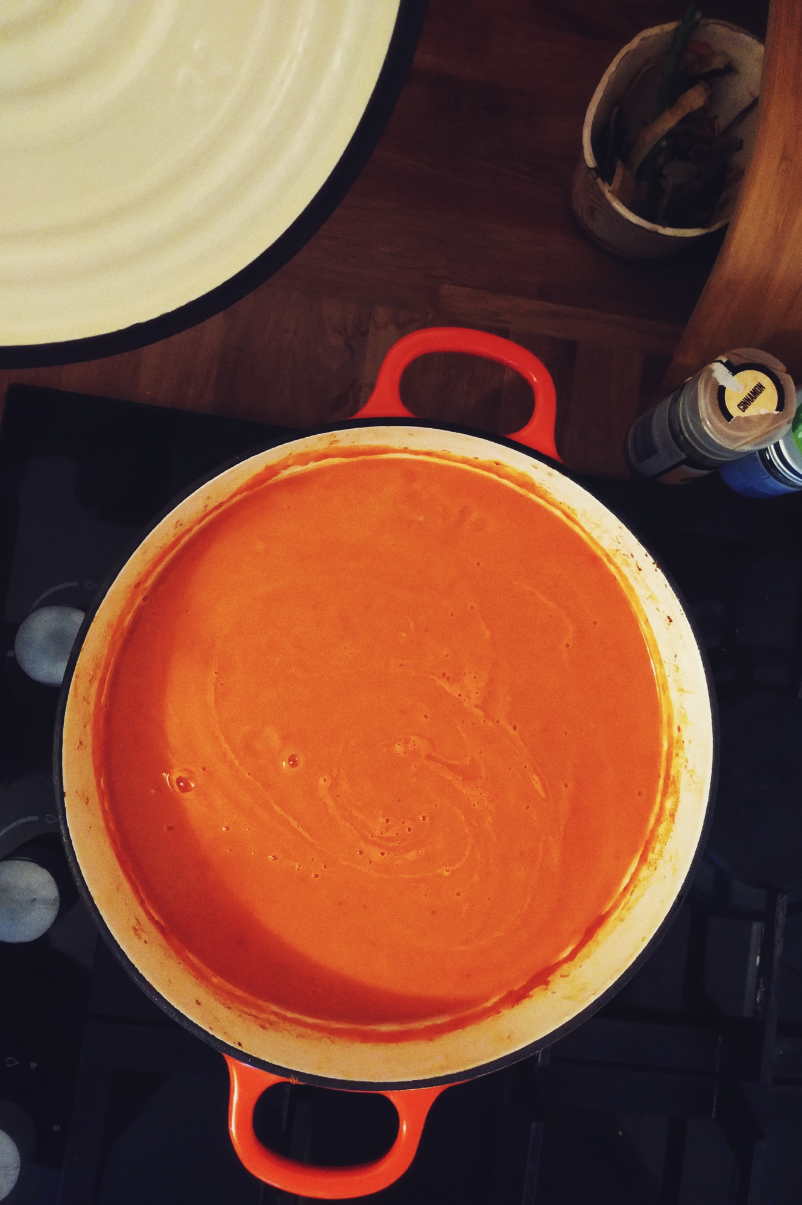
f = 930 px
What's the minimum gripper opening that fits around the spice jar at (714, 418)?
approx. 0.038m
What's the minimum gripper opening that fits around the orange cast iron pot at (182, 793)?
approx. 0.291m
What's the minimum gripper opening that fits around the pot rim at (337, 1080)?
approx. 0.266m
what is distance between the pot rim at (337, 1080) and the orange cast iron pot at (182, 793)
approx. 0.139m
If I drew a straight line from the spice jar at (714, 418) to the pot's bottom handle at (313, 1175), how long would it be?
approx. 0.335m
